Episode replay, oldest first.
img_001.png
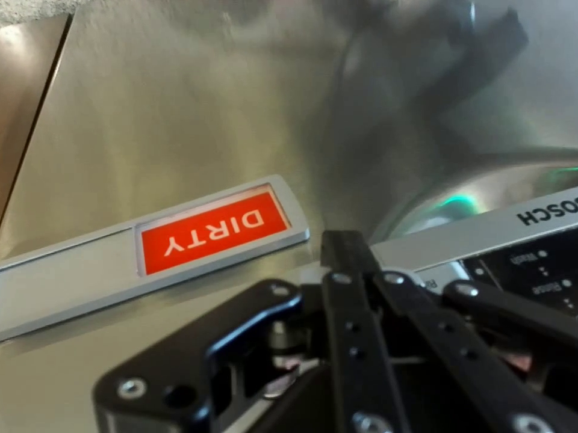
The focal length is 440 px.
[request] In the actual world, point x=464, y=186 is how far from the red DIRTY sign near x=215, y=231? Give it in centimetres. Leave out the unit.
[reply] 13.2
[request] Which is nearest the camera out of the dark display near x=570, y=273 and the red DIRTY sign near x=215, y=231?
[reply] dark display
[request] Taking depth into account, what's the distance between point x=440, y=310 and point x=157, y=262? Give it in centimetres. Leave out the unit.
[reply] 15.0
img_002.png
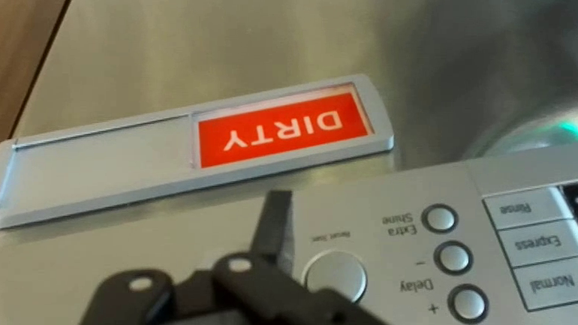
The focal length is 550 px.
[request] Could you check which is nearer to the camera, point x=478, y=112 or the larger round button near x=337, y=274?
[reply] larger round button near x=337, y=274
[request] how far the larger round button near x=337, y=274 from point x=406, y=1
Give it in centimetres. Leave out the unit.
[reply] 20.3
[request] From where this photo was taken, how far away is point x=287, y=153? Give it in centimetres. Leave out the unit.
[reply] 23.5
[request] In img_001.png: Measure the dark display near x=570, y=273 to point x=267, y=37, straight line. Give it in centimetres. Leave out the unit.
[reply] 34.1
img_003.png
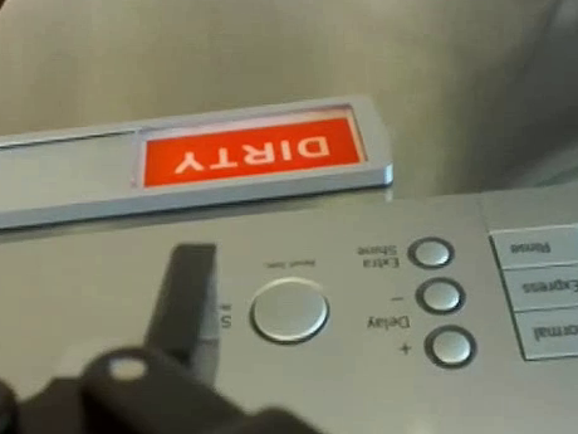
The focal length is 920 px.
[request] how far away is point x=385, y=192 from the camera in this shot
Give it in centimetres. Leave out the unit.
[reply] 30.6
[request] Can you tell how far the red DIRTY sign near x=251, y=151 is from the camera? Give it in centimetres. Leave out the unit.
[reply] 32.4
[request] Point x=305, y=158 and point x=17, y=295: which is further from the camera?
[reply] point x=305, y=158
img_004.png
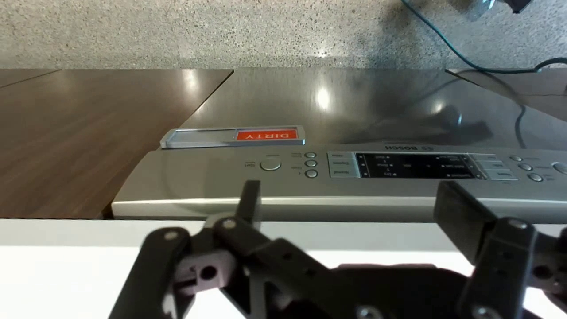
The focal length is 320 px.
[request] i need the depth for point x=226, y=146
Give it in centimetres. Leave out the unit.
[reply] 39.2
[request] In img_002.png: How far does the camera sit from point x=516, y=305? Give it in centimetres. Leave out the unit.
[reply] 17.2
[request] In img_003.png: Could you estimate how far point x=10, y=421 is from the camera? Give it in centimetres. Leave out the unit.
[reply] 10.8
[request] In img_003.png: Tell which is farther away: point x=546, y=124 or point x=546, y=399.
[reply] point x=546, y=124
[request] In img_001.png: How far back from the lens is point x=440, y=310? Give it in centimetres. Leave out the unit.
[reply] 10.7
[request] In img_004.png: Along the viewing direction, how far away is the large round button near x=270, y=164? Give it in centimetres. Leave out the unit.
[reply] 33.4
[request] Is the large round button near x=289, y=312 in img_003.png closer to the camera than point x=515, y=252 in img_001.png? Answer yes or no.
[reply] No
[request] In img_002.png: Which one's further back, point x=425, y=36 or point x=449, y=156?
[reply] point x=425, y=36
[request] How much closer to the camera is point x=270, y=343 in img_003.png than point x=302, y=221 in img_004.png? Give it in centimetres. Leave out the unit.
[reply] 4.6
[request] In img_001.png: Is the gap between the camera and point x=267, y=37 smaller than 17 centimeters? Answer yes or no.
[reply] No
